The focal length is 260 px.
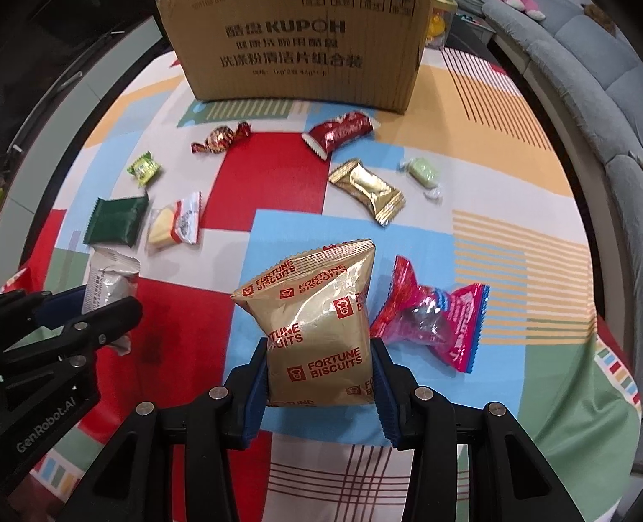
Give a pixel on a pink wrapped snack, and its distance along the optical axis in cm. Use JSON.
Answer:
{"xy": [434, 317], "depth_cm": 13.2}

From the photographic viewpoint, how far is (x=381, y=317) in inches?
5.58

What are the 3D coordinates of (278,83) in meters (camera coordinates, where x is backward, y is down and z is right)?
(-0.207, -0.175, -0.042)

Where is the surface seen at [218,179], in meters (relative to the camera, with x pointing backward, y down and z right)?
(-0.203, -0.071, -0.089)

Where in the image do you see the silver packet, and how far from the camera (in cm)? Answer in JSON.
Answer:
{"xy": [107, 283], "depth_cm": 10.3}

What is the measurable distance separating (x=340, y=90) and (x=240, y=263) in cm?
18.3

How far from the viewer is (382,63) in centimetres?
16.5

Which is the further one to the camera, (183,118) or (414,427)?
(183,118)

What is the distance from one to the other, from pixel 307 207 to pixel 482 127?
22.0 centimetres

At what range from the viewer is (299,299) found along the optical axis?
94mm

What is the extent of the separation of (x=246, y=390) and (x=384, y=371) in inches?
1.94

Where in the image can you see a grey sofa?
[588,71]

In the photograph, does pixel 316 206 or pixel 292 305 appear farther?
pixel 316 206

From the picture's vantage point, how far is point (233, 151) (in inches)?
8.35

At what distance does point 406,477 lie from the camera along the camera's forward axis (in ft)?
0.413

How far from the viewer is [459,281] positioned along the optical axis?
167mm

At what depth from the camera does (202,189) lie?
0.658 ft

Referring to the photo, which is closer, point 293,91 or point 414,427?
point 414,427

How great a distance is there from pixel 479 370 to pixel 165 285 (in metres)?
0.244

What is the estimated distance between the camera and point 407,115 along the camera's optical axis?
0.721 feet
